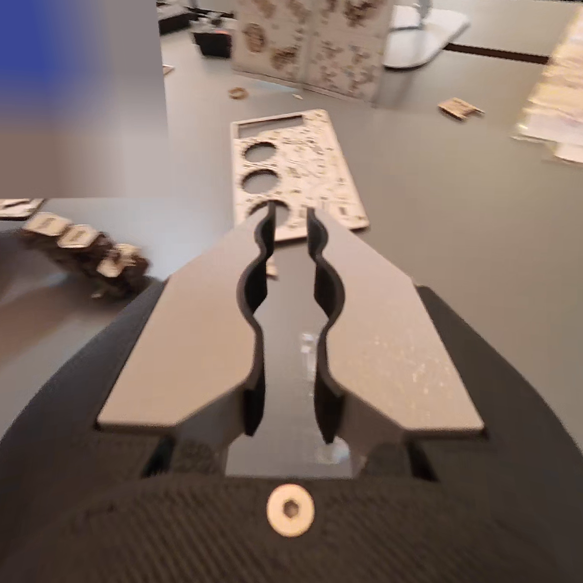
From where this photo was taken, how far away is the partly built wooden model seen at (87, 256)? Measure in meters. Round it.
0.24 meters.
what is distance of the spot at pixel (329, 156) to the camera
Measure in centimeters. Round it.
It's 31 centimeters away.
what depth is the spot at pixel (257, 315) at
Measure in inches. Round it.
It's roughly 9 inches from the lens.
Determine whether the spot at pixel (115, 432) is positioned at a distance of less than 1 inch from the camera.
no
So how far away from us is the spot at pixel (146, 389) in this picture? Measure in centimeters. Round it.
About 7 centimeters from the camera.
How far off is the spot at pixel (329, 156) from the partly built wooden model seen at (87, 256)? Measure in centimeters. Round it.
It comes to 20 centimeters.
